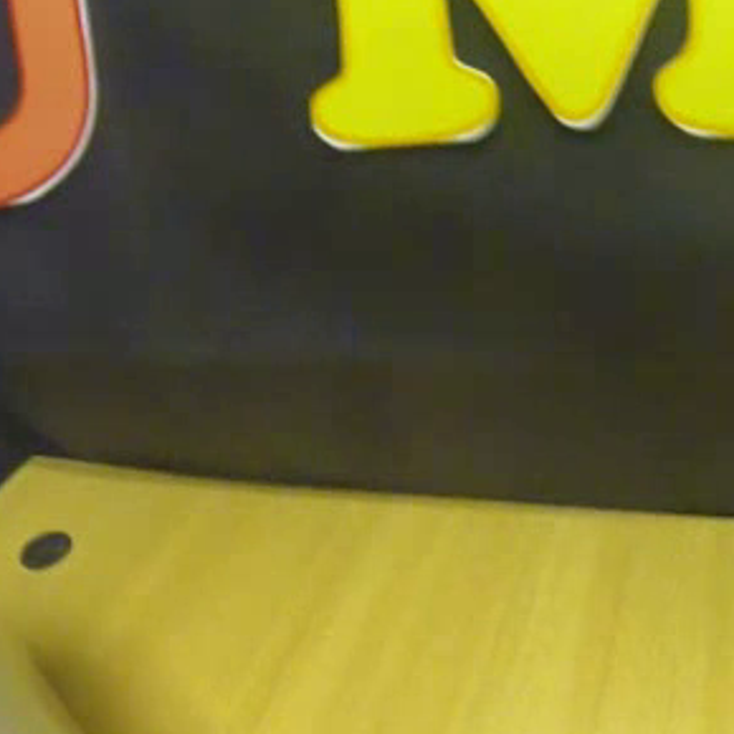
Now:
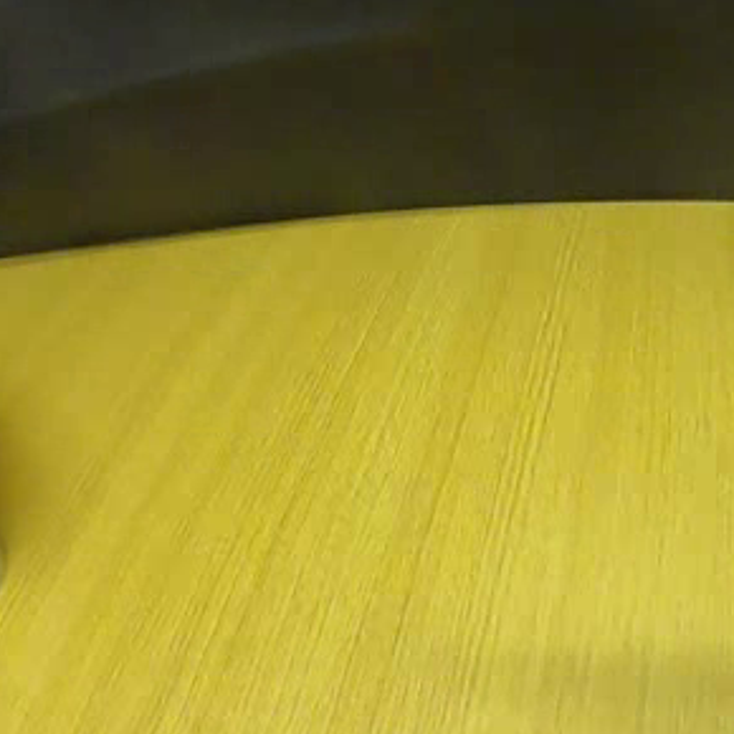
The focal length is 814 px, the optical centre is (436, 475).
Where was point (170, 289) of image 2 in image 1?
[281, 552]
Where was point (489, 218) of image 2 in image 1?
[599, 520]
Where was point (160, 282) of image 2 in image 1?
[269, 540]
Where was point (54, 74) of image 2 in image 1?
[185, 318]
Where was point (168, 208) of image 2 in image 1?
[280, 463]
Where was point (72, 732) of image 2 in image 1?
out of view
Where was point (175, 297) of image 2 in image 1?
[288, 563]
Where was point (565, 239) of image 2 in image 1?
[671, 553]
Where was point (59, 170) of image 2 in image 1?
[172, 408]
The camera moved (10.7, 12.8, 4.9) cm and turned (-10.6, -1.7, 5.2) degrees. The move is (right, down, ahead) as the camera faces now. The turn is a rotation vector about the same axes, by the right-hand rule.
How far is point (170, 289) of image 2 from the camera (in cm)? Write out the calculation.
Match in image 1: (281, 552)
Lens distortion: too large to triangulate
Depth: about 61.1 cm
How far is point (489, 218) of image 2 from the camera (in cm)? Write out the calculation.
Match in image 1: (599, 520)
Lens distortion: too large to triangulate
Depth: about 58.2 cm
